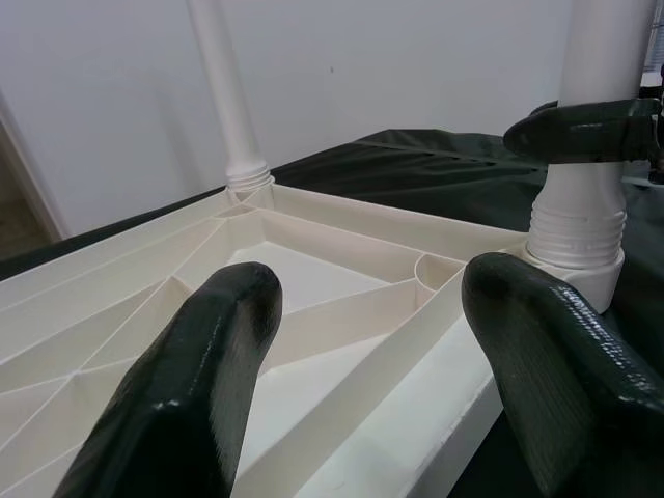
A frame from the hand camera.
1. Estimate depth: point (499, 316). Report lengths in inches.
Its depth is about 3.3 inches.
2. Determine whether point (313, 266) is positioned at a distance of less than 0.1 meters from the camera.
No
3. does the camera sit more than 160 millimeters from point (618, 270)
Yes
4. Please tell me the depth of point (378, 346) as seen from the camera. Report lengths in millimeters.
191 millimeters.
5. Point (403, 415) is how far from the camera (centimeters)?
Roughly 17.7 centimeters.
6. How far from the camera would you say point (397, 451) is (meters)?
Estimated at 0.162 meters.
